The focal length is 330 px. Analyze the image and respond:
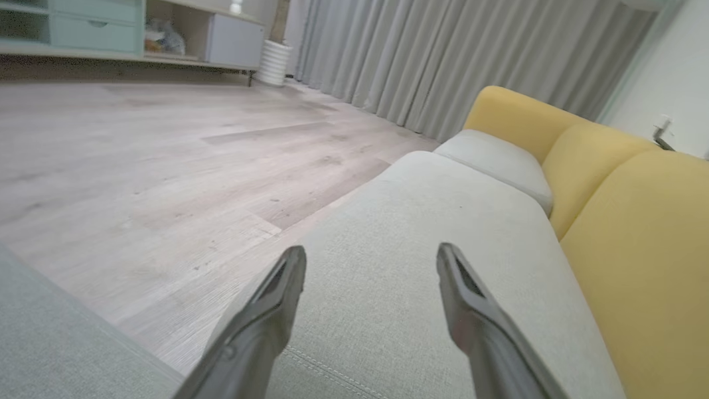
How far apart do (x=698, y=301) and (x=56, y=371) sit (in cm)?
77.8

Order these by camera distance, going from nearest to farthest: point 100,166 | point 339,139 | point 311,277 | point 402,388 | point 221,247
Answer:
point 402,388 → point 311,277 → point 221,247 → point 100,166 → point 339,139

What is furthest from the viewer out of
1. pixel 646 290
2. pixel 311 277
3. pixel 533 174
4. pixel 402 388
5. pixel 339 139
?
pixel 339 139

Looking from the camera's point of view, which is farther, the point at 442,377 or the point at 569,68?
the point at 569,68

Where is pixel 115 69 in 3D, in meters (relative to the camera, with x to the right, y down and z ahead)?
(-1.526, -0.828, 2.177)

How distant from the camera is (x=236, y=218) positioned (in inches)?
43.86

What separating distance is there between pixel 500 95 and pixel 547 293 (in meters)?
2.10

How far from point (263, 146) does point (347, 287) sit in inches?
58.47

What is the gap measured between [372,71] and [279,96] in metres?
1.10

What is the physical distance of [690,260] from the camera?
0.51 m

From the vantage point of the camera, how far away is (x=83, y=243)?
0.83 m

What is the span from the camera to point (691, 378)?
385mm

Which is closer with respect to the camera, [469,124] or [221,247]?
[221,247]

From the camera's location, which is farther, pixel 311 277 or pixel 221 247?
pixel 221 247

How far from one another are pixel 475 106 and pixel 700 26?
1.26 meters

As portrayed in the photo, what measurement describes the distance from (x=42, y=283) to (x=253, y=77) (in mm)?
3068

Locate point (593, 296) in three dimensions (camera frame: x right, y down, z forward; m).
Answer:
(0.574, 0.232, 0.739)

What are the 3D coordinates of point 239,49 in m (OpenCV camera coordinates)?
(-0.841, -1.100, 2.532)

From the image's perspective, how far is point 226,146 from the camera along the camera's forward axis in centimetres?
163.0

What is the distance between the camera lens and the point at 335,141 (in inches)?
88.29

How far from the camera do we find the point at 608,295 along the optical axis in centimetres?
68.1

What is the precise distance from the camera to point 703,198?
582 millimetres

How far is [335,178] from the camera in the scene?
1.69 metres
